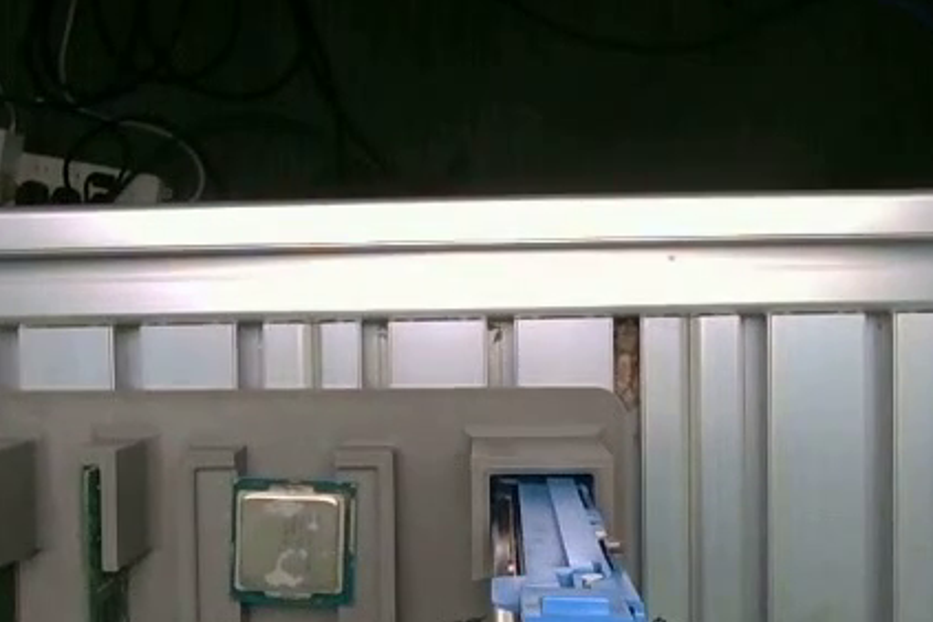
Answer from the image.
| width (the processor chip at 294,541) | 4 cm. |
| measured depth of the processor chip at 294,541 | 26 cm. |
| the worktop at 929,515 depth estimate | 27 cm. |
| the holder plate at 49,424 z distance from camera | 27 cm. |
